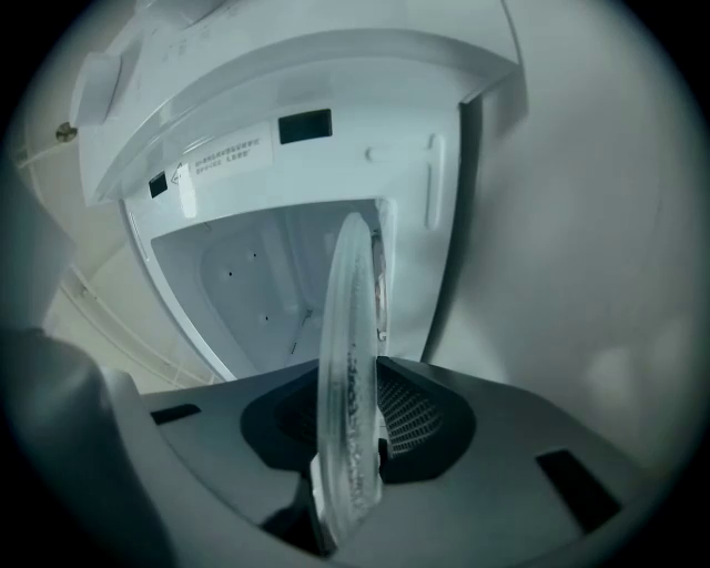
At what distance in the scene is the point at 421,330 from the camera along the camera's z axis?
0.349ft

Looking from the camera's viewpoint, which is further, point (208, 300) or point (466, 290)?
point (208, 300)

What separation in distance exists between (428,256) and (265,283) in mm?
287

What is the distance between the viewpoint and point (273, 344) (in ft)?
0.90

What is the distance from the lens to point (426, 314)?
0.10m

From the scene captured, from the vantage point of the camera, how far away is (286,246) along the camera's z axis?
33.5 centimetres

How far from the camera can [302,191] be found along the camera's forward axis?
67 millimetres

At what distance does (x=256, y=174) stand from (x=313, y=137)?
0.03 meters

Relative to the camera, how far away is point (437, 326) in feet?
0.44

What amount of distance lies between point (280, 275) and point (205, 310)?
197 millimetres

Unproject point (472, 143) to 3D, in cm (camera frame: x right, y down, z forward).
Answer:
(6.3, -7.5, 6.6)

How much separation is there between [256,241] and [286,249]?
0.272ft

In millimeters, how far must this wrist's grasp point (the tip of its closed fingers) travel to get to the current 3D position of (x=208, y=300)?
155

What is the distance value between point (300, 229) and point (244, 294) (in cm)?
17.1

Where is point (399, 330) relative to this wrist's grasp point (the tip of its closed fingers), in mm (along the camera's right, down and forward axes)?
(36, -20, 0)

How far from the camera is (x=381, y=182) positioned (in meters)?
0.07

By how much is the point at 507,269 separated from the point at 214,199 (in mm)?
148

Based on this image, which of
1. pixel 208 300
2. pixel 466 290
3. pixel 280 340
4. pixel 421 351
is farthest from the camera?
pixel 280 340

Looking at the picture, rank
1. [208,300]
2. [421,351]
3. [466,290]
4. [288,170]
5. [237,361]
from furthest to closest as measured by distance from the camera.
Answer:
[237,361], [208,300], [421,351], [466,290], [288,170]

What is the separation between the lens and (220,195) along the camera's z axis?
66 mm

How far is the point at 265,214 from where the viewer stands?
26.4 centimetres

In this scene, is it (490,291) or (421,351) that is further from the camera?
(421,351)

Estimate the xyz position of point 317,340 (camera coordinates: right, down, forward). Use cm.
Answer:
(-8.9, 13.6, 36.5)

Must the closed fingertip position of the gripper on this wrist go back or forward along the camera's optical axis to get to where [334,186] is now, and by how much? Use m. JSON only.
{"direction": "back", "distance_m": 0.040}

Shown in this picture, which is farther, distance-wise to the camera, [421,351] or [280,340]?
[280,340]

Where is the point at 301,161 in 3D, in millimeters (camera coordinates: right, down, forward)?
(-23, -50, 60)

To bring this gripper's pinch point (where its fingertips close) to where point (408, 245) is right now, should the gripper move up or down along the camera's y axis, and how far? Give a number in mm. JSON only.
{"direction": "up", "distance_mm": 70}
